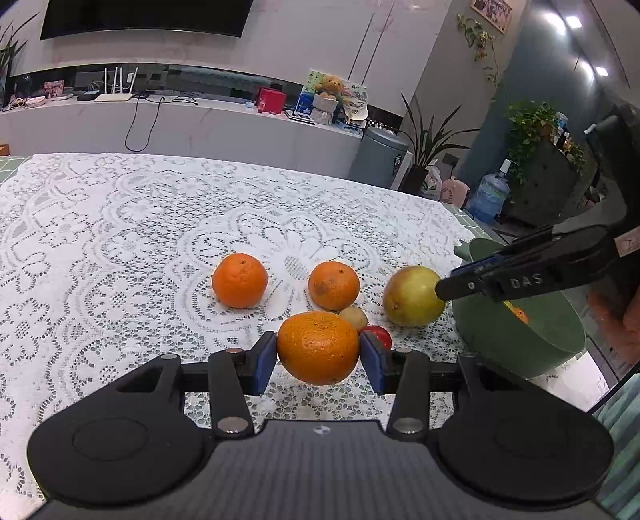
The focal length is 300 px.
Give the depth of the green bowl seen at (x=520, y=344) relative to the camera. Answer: roughly 0.228 m
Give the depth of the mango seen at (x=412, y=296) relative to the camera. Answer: roughly 0.248 m
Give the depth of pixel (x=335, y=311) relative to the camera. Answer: roughly 0.270 m
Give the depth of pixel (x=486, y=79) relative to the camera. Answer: roughly 1.753 m
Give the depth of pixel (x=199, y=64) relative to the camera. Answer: roughly 1.263 m
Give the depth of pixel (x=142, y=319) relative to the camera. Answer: roughly 0.204 m
